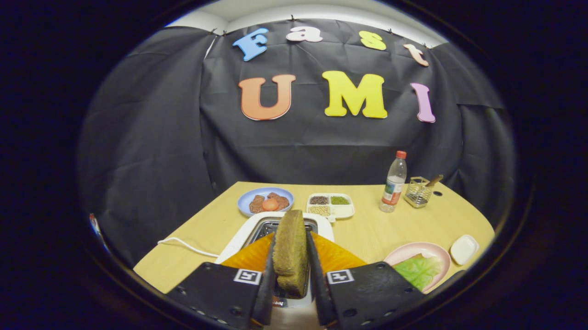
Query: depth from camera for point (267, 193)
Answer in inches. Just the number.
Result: 23.4
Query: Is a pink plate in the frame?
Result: yep
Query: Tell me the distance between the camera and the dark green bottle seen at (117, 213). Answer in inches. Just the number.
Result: dark green bottle not visible
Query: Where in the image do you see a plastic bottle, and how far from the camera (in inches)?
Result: (394, 182), 15.7 inches
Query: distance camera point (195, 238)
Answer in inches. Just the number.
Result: 11.8
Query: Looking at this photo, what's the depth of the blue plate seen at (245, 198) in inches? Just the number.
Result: 21.4
